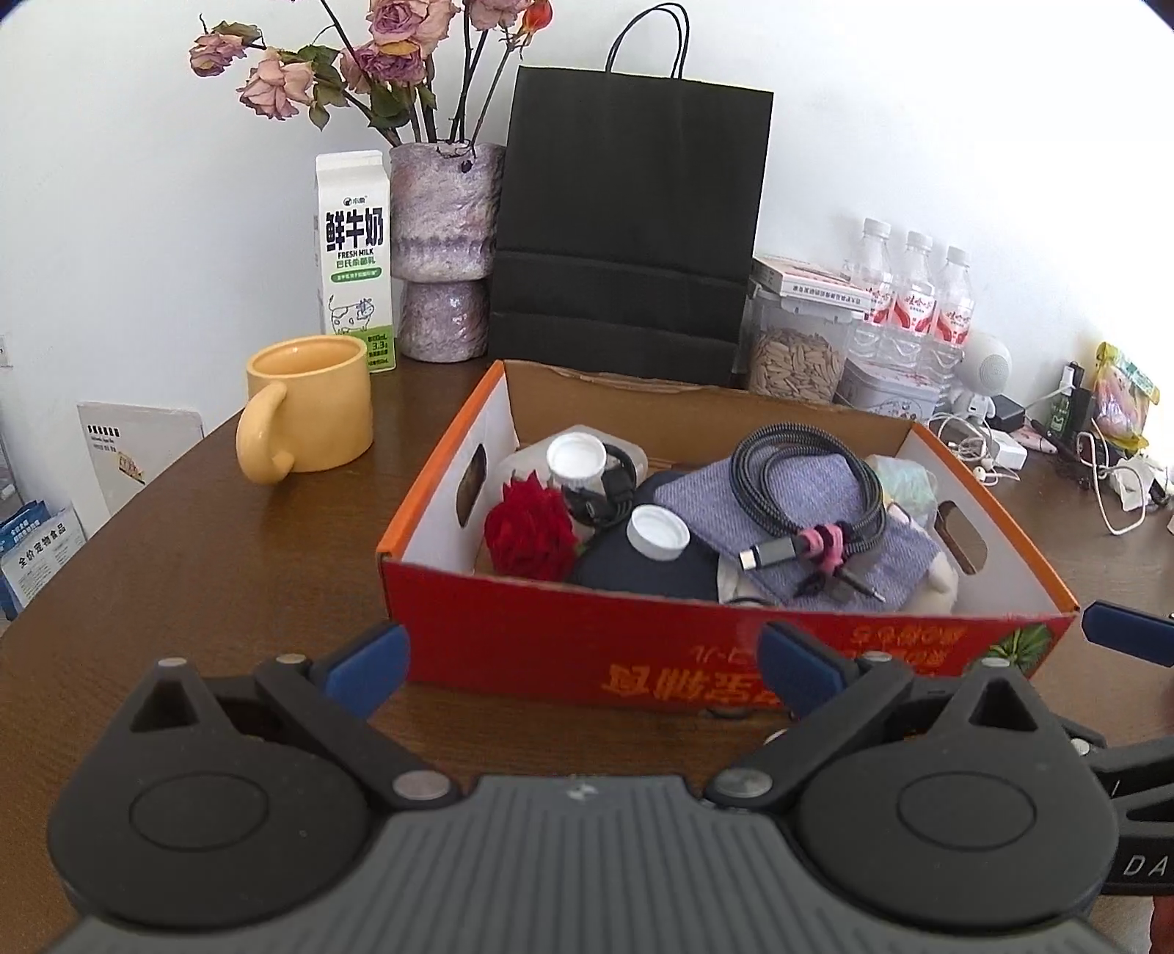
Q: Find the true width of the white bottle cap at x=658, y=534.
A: 0.029m.
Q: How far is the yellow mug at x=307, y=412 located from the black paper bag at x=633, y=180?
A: 0.362m.
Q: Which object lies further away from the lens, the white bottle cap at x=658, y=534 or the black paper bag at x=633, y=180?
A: The black paper bag.
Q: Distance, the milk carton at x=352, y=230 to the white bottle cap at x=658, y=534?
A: 0.423m.
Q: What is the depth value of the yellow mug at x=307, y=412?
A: 0.339m.
